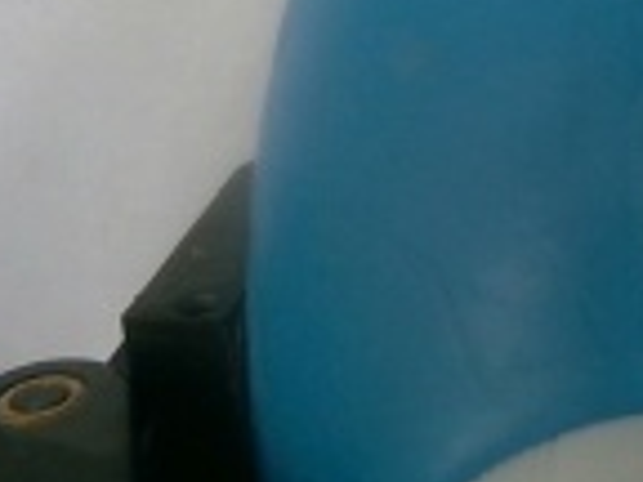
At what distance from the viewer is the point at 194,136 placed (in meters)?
0.231

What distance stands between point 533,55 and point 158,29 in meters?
0.167

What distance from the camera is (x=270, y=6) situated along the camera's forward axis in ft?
0.708

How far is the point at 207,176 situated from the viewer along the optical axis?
0.765ft

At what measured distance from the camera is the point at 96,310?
0.831 ft

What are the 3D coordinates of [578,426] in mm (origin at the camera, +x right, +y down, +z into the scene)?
(16, 12, 60)

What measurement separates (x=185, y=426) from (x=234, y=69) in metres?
0.150

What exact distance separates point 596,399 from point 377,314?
0.016 metres

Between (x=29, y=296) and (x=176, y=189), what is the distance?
4.9 centimetres

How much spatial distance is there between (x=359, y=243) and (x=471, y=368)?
0.013 metres

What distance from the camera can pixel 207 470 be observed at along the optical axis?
0.084m

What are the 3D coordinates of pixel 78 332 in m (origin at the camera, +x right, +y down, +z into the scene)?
(-0.058, 0.022, 0.257)

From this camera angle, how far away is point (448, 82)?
2.77 inches

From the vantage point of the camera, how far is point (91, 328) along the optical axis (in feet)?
0.838

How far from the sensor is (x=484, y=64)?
0.070 metres

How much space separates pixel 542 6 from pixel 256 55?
156 millimetres

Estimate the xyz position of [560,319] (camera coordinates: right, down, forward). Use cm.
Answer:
(1.6, 0.5, 6.2)

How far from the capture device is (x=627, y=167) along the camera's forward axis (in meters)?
0.064
